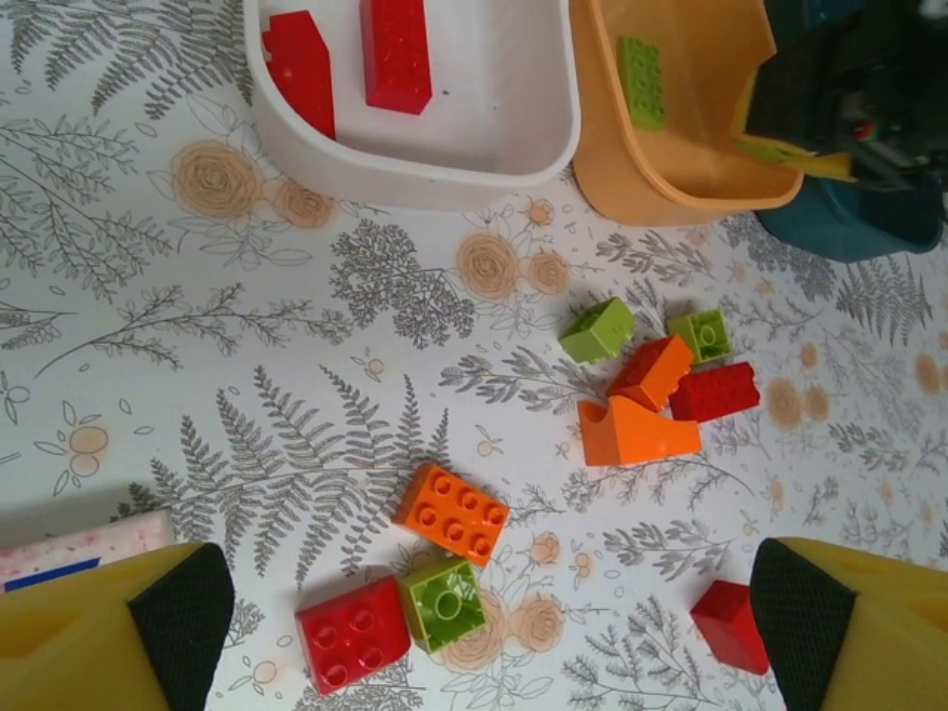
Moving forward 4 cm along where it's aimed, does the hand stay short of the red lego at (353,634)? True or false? True
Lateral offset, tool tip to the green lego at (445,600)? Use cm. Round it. Left by 2 cm
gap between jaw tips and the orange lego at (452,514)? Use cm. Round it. 19 cm
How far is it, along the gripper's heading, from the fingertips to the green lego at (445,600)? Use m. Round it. 0.12 m
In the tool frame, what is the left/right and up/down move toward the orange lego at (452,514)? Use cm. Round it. Left by 2 cm, then down by 12 cm
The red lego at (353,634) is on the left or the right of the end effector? Left
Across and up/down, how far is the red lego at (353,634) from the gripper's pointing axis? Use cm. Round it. Left by 6 cm, then down by 14 cm
